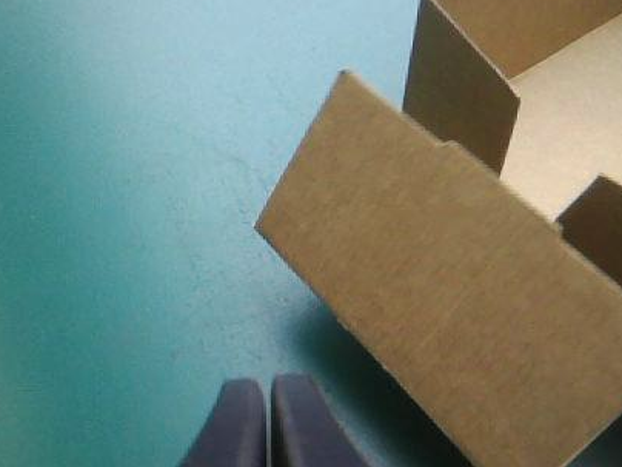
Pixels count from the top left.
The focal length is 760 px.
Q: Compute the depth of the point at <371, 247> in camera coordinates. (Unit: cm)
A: 34.4
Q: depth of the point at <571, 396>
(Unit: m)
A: 0.299
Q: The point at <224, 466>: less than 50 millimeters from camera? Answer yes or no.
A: No
